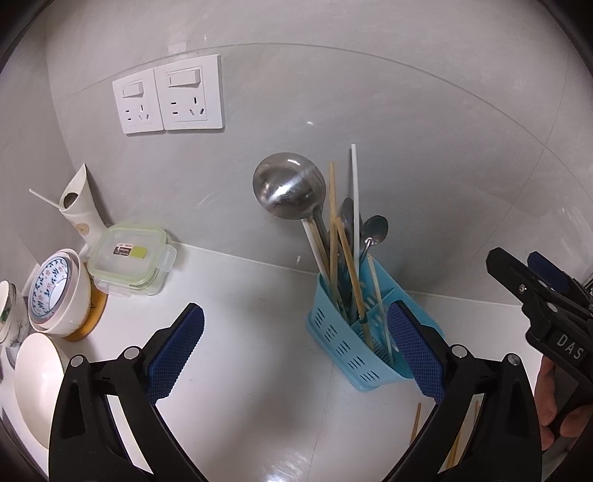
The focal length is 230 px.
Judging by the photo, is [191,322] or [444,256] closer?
[191,322]

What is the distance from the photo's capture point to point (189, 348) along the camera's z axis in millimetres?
88

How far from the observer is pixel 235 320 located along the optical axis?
1.096ft

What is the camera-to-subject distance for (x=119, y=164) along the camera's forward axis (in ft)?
0.943

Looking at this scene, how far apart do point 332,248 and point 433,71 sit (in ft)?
0.665

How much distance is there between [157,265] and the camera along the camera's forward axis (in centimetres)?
32.1

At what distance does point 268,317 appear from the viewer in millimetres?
343

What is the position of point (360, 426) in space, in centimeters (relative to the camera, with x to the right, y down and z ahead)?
(9.4, 25.8, 23.4)

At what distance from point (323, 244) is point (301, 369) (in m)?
0.194

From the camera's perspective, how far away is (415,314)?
0.226 meters

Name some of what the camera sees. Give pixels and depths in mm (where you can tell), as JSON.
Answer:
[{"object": "steel ladle", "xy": [289, 185], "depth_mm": 182}, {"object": "lidded glass container", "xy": [129, 259]}, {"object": "blue slotted utensil caddy", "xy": [346, 342], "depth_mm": 235}, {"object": "white vase", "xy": [79, 207]}, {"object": "white bowl", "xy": [37, 382]}]

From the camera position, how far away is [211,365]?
11.16 inches

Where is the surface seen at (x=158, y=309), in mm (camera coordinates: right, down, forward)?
(-233, 112, 330)

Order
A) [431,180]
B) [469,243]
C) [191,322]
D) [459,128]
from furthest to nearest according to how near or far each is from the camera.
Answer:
[469,243] > [431,180] > [459,128] > [191,322]

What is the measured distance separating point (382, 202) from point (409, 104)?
0.125 metres

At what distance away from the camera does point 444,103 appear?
15.1 cm

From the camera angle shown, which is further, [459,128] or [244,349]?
[244,349]

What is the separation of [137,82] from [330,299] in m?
0.354
